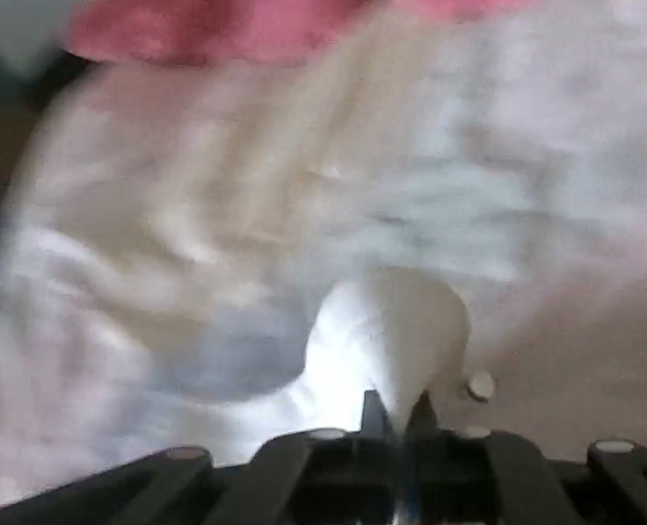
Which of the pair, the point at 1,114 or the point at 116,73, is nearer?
the point at 116,73

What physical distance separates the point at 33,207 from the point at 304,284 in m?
0.464

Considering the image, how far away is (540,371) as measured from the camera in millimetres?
255

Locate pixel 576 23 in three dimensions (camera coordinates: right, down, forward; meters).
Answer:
(0.150, -0.145, 0.355)

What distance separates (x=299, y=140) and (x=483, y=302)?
0.252 meters

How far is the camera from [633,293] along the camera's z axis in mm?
240

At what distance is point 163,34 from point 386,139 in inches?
17.50

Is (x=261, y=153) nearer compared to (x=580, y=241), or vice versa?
(x=580, y=241)

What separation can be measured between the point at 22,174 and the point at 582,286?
4.922 ft

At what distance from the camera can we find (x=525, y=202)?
317mm

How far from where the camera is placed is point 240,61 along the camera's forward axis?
0.705m

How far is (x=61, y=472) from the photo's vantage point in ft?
1.465

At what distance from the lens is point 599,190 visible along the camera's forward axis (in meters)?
0.284

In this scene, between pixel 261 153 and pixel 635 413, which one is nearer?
pixel 635 413

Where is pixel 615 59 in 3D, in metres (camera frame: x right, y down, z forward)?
(0.156, -0.111, 0.316)

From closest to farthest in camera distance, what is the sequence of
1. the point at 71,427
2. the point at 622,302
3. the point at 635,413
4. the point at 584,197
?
1. the point at 635,413
2. the point at 622,302
3. the point at 584,197
4. the point at 71,427

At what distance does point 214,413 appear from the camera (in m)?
0.367

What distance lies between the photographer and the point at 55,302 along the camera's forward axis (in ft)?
1.958

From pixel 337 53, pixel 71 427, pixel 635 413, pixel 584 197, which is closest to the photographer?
pixel 635 413

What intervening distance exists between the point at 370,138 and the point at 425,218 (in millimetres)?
111

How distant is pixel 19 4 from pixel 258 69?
136.2 centimetres

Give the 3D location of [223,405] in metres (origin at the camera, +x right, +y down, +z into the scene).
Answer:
(-0.058, 0.082, 0.367)

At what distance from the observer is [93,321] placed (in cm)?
54.0
